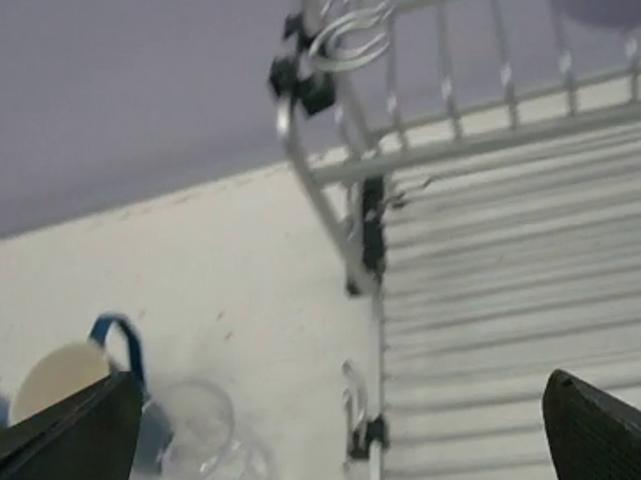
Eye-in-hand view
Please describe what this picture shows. The picture is a blurry, tilted view of a metal wire rack on a white surface, with a mug and clear glassware at the lower left and dark gripper fingers at the bottom edge.
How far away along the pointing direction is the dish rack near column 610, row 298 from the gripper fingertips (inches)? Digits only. 9.6
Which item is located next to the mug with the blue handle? A clear, transparent vessel is next to the mug.
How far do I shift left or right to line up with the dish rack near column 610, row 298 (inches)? 7.9 right
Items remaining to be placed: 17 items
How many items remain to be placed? 17 items
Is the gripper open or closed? It is open.
